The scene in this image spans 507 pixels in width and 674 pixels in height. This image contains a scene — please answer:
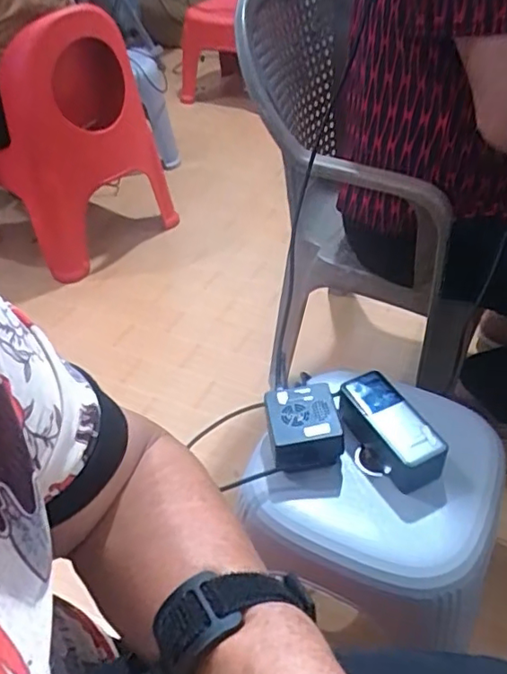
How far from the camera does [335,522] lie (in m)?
0.59

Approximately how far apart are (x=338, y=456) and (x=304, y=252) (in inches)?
16.37

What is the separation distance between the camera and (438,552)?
547mm

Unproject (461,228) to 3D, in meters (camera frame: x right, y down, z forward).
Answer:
(0.269, -0.140, 0.749)

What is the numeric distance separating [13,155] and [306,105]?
0.60m

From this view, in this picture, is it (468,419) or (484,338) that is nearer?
(468,419)

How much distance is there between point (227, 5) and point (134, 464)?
1.95 metres

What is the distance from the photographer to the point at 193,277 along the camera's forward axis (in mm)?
1438

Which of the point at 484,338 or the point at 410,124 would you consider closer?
the point at 410,124

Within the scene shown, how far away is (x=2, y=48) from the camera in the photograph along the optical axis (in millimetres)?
1021

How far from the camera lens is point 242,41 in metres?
0.68

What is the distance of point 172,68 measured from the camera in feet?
6.68

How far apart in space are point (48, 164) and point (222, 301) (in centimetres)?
45.8

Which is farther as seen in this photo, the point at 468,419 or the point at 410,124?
the point at 410,124

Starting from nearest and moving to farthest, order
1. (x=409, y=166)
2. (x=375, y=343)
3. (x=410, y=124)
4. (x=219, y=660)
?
(x=219, y=660), (x=410, y=124), (x=409, y=166), (x=375, y=343)

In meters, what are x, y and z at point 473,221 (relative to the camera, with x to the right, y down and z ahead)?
(0.288, -0.151, 0.760)

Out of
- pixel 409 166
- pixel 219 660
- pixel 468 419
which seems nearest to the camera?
pixel 219 660

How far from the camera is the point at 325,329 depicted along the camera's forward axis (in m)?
1.31

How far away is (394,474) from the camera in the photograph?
2.005 feet

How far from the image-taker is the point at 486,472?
60.0cm

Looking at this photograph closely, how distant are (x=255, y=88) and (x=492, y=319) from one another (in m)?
0.71

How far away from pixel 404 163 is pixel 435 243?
0.580 ft

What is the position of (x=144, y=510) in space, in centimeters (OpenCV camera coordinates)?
(-5.1, 8.1, 27.3)
